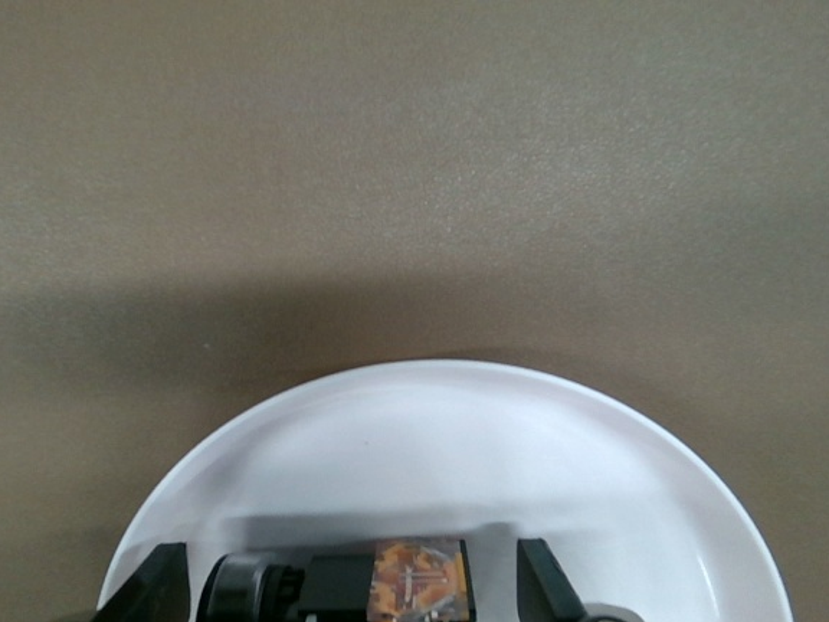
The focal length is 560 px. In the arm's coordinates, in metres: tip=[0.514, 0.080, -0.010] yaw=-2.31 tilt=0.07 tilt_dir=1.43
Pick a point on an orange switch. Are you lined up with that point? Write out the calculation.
Orange switch: pixel (386, 619)
Spot straight below the gripper: (352, 550)
Gap right in the image ≈ 0.013 m
Gap up in the image ≈ 0.004 m
Image right, in the arm's axes = (cos(yaw), sin(yaw)) = (cos(-2.31), sin(-2.31)) = (-0.674, -0.739)
Image up, in the arm's axes = (-sin(yaw), cos(yaw)) = (0.739, -0.674)
Move = gap right * image right + gap up * image up = 0.013 * (-0.674, -0.739) + 0.004 * (0.739, -0.674) = (-0.006, -0.012) m
Target = tip + move = (0.514, 0.080) + (-0.006, -0.012) = (0.508, 0.068) m
Length of the move = sqrt((-0.006)^2 + (-0.012)^2) = 0.013 m
Lined up (within 0.02 m)? 0.013 < 0.02, so yes
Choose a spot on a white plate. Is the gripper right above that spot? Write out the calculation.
White plate: pixel (472, 445)
Spot straight below the gripper: (352, 550)
Gap right in the image ≈ 0.034 m
Gap up in the image ≈ 0.035 m
Image right, in the arm's axes = (cos(yaw), sin(yaw)) = (cos(-2.31), sin(-2.31)) = (-0.674, -0.739)
Image up, in the arm's axes = (-sin(yaw), cos(yaw)) = (0.739, -0.674)
Move = gap right * image right + gap up * image up = 0.034 * (-0.674, -0.739) + 0.035 * (0.739, -0.674) = (0.003, -0.049) m
Target = tip + move = (0.514, 0.080) + (0.003, -0.049) = (0.517, 0.031) m
Length of the move = sqrt(0.003^2 + (-0.049)^2) = 0.049 m
Lined up (within 0.02 m)? 0.049 >= 0.02, so no
